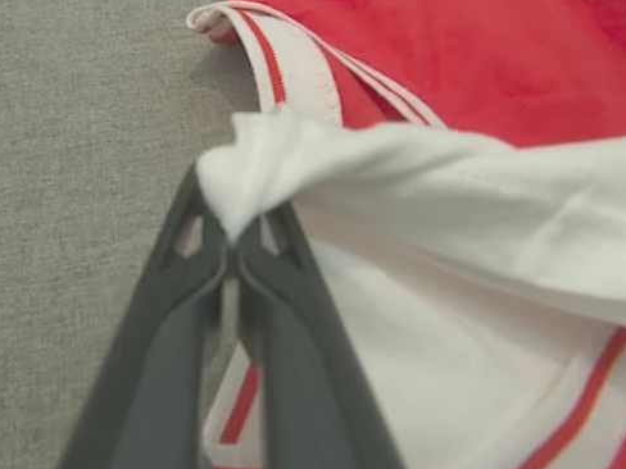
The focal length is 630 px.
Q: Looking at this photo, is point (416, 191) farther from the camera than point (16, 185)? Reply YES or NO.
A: NO
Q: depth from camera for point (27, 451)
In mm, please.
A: Point (27, 451) sits about 133 mm away.
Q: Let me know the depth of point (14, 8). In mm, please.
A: Depth: 223 mm.
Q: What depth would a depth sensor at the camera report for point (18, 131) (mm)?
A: Estimated at 183 mm.
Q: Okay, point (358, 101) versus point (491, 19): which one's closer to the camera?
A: Point (358, 101) is closer to the camera.
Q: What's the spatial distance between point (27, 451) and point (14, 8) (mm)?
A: approx 173 mm
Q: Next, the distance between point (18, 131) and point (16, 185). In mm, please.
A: Somewhere around 23 mm.
